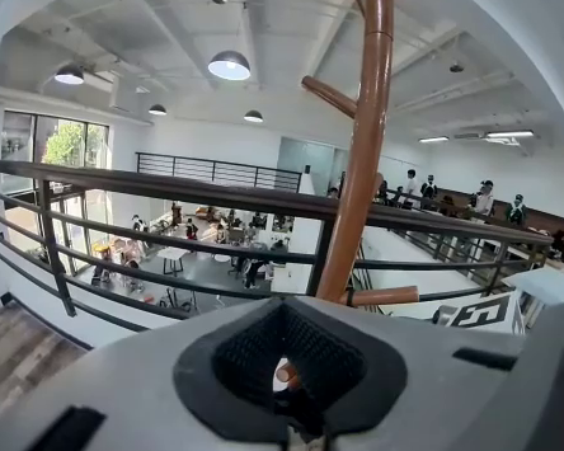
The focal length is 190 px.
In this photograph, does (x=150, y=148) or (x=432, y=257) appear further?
(x=150, y=148)

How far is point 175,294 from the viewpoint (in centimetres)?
424.9

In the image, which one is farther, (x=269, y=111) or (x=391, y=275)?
(x=269, y=111)

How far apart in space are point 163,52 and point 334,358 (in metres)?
5.449

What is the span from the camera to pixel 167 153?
17.794 feet

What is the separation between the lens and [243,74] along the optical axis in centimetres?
188.7

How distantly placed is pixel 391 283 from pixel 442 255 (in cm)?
120.0

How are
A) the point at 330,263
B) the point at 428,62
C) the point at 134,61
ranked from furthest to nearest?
the point at 134,61
the point at 428,62
the point at 330,263

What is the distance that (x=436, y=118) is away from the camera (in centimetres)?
424.5

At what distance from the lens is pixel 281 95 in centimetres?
506.0

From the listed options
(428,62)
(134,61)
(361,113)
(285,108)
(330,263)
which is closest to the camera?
(361,113)

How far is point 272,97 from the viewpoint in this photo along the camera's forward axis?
506.7 centimetres

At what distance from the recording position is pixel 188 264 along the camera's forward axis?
5.368m

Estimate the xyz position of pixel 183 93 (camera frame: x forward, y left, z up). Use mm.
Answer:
(4735, 3075, 4045)

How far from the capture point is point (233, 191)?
591mm

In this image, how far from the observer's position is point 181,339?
0.068 meters

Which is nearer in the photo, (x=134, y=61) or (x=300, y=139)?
(x=134, y=61)

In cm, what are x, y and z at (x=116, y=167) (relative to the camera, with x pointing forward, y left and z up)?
(479.6, 530.0, 174.3)

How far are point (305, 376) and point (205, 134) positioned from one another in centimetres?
649.7

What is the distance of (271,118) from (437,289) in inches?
232.04

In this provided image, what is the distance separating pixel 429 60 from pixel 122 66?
6480 mm

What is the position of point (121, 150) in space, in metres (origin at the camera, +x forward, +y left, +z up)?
(4.770, 5.164, 2.284)

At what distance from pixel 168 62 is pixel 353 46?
429.9 centimetres
